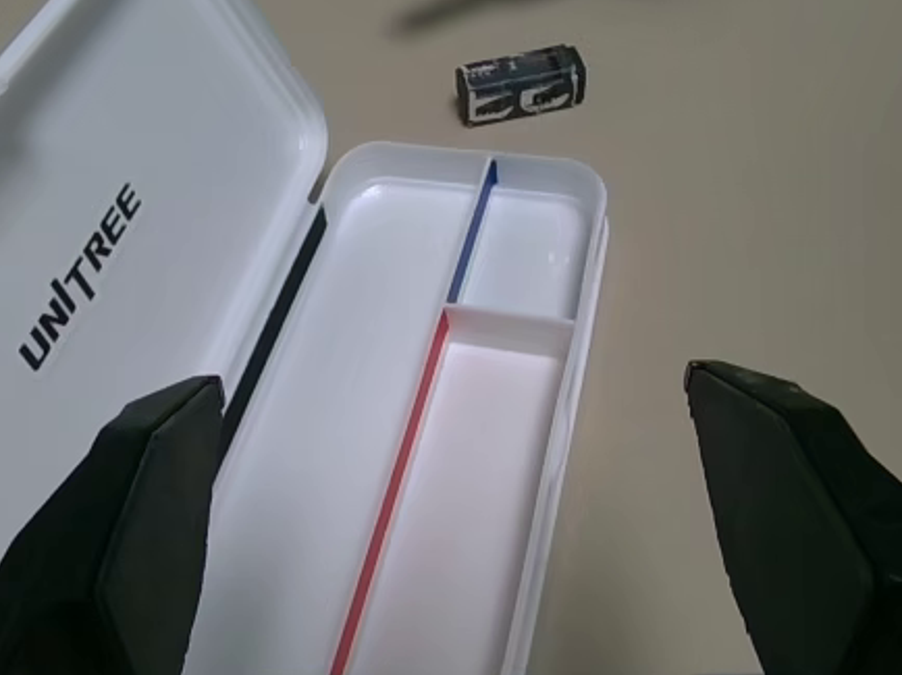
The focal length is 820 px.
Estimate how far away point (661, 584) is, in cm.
18.8
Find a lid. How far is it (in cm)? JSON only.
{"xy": [88, 239], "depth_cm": 19.0}
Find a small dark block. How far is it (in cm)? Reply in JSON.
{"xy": [531, 84], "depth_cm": 27.8}
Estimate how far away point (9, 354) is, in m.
0.17
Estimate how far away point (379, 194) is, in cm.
26.2
